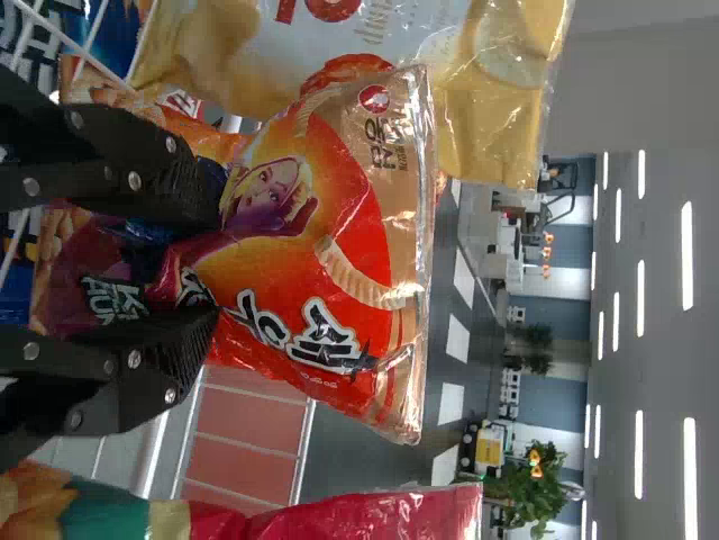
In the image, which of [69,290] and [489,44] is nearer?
[69,290]

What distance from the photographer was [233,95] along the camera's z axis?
0.764ft

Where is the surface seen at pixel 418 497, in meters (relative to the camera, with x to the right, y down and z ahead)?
(0.022, 0.096, 0.184)

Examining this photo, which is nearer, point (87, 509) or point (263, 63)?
point (87, 509)

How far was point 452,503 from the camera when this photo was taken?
0.606 feet

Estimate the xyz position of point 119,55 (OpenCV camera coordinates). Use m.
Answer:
(-0.140, -0.122, 0.251)

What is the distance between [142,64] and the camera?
23.7 centimetres

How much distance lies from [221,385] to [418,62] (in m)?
0.202

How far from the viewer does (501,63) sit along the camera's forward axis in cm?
22.3

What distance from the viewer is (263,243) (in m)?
0.142

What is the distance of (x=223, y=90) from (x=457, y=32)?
0.407 ft

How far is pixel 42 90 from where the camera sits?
23.3cm

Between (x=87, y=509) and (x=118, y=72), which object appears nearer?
(x=87, y=509)

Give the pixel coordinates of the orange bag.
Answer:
[326, 214]

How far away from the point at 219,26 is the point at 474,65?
12.9cm

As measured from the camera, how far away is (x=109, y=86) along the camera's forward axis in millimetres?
224

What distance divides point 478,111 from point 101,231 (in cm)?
17.8

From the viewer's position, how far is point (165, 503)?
0.177 metres
